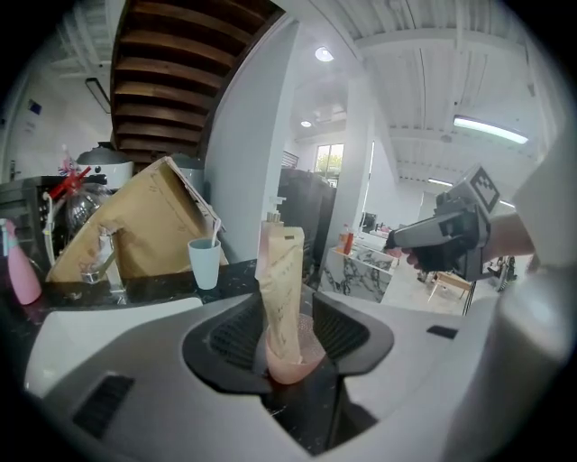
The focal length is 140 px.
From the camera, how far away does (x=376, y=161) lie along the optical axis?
13.149ft

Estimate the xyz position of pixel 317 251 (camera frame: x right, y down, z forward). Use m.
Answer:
(0.338, 0.256, 1.488)

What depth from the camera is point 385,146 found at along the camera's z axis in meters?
2.44

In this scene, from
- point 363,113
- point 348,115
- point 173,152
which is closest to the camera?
point 363,113

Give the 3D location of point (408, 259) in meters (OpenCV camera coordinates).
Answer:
(0.196, 0.050, 0.174)

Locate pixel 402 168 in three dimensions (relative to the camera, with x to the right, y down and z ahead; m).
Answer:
(3.882, -2.037, 3.561)

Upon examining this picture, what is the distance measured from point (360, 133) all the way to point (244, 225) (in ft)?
4.43

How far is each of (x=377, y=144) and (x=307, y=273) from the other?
16.258 ft

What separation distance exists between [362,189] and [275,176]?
89.1 centimetres

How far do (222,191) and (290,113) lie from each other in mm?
954

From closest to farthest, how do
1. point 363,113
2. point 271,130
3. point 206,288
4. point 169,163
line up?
1. point 169,163
2. point 206,288
3. point 271,130
4. point 363,113

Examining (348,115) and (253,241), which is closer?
(253,241)

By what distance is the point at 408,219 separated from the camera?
4.24 m

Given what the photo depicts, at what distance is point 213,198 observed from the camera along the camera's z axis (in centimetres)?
151.6

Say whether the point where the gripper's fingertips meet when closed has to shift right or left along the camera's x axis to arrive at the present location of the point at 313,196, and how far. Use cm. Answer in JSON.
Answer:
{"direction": "right", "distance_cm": 20.8}

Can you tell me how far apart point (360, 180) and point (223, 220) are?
4.444 feet

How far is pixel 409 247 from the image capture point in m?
0.15

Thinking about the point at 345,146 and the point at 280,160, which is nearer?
the point at 280,160

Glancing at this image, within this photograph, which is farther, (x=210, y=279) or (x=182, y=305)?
(x=210, y=279)

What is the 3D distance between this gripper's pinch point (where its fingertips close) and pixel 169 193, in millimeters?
356

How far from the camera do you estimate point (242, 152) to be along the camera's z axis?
3.073 ft

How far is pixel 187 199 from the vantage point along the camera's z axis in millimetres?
314

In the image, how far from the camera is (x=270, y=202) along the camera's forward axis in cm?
37.9

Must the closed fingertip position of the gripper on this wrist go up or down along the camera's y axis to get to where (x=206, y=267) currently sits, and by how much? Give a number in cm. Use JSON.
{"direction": "down", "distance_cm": 4.2}

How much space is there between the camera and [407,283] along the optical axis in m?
2.07

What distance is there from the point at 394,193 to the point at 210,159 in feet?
19.91

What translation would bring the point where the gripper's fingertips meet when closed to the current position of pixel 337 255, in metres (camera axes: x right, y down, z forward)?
(0.350, 0.143, 0.819)
